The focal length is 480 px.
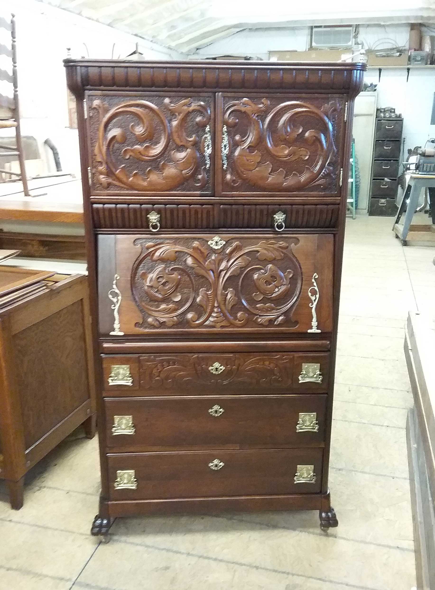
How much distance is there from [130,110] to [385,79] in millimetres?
7309

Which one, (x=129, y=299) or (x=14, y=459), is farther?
(x=14, y=459)

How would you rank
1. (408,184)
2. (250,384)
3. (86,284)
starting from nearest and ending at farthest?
(250,384)
(86,284)
(408,184)

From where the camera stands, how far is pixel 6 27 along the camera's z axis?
2.81m

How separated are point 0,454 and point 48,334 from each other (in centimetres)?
43

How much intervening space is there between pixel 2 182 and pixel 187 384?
280cm

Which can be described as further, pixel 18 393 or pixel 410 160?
pixel 410 160

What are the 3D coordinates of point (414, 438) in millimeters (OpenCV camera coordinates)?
(763, 558, 1879)

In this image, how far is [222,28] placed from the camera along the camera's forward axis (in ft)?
24.7

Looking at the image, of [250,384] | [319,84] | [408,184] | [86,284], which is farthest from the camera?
[408,184]

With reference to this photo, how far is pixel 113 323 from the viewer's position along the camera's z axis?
138 cm

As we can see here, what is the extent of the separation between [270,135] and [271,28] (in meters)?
7.52

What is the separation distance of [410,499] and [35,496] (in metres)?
1.36

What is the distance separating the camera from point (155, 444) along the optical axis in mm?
1502

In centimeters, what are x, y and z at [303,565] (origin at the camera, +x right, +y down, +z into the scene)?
(26, 82, 148)

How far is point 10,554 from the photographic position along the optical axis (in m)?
1.51

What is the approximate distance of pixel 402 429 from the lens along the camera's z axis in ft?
7.04

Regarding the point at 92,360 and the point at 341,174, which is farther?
the point at 92,360

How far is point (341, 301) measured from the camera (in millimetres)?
3691

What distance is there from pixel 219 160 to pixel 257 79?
22 cm

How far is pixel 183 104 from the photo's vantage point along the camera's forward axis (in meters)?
1.23

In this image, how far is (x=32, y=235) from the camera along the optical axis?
2111mm

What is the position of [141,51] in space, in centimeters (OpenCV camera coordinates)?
(-103, -332, 659)
